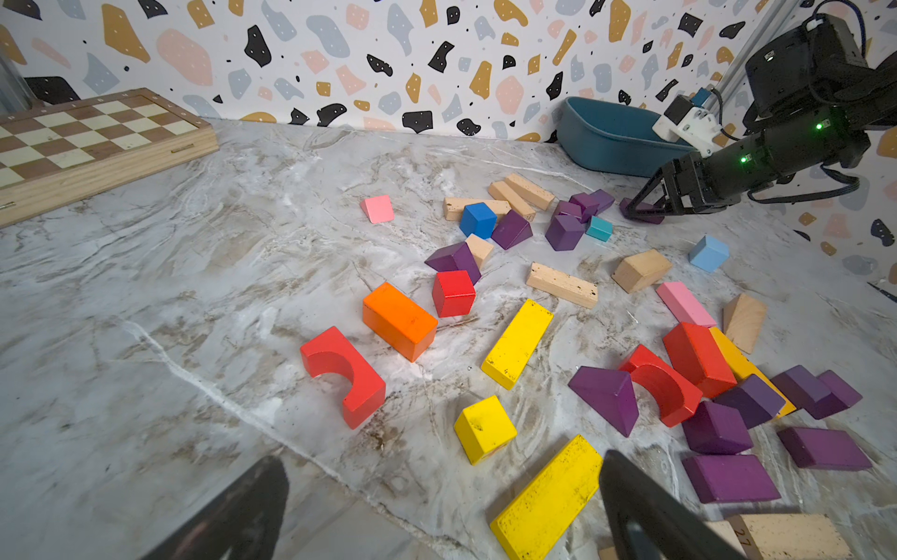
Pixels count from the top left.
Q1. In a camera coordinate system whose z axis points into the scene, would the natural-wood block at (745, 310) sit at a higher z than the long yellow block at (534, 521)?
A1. yes

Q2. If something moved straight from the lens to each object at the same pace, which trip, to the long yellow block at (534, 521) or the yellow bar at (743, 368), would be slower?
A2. the yellow bar

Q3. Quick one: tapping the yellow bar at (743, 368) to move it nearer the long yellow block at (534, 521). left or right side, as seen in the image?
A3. right

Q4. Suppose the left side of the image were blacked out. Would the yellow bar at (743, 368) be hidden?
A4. no

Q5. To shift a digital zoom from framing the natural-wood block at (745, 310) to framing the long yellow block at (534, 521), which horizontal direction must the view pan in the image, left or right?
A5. left

